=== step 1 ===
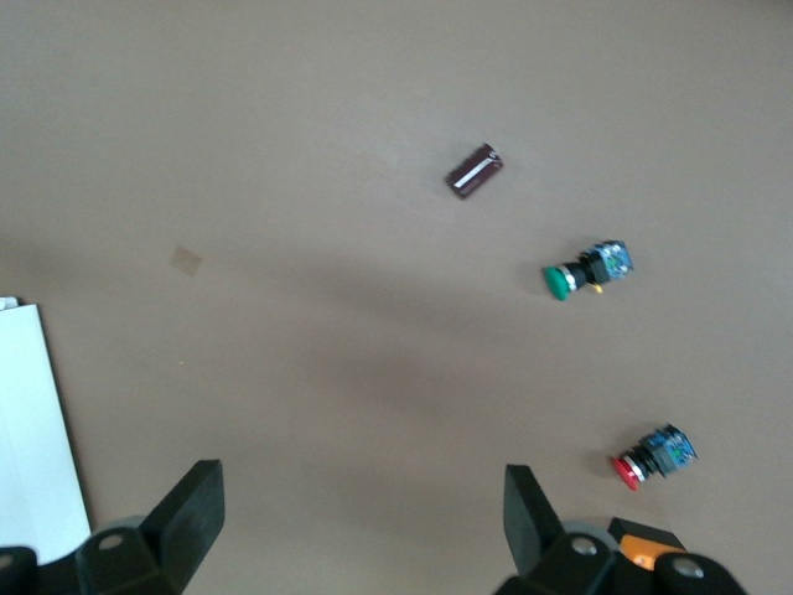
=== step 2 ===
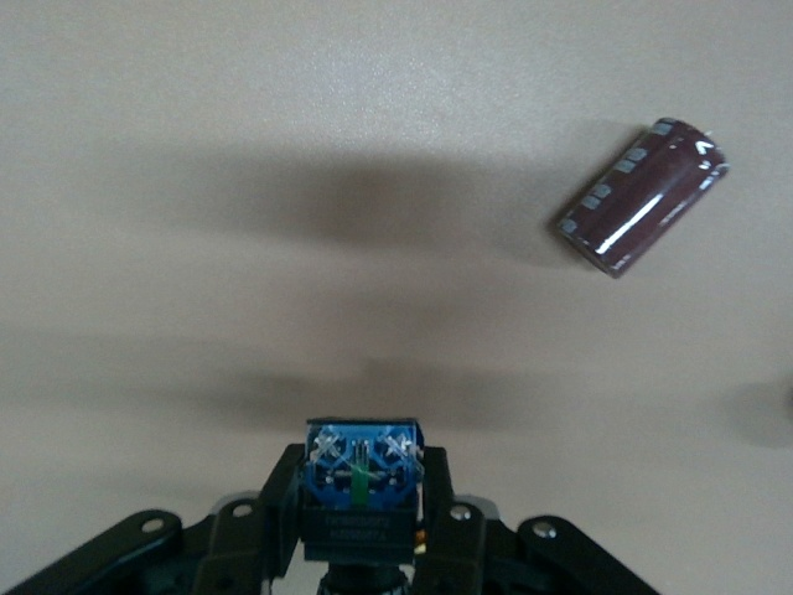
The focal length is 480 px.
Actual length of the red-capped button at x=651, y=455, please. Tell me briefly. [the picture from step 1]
8.1 cm end to end.
